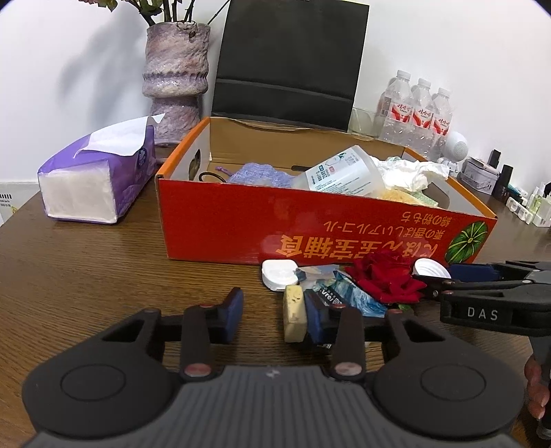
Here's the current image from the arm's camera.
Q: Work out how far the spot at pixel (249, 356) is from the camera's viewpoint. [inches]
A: approximately 5.5 inches
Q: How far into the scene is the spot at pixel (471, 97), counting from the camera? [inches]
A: approximately 19.1 inches
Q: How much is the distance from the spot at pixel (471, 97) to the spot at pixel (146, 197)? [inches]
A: approximately 32.0 inches
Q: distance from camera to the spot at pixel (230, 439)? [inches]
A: approximately 1.4 inches
